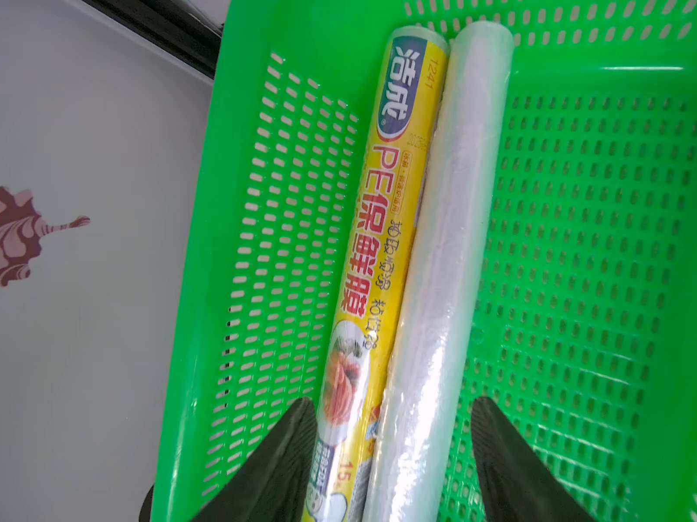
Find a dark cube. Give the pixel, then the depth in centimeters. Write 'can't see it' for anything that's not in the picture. can't see it
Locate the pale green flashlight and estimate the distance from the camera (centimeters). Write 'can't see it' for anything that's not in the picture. can't see it
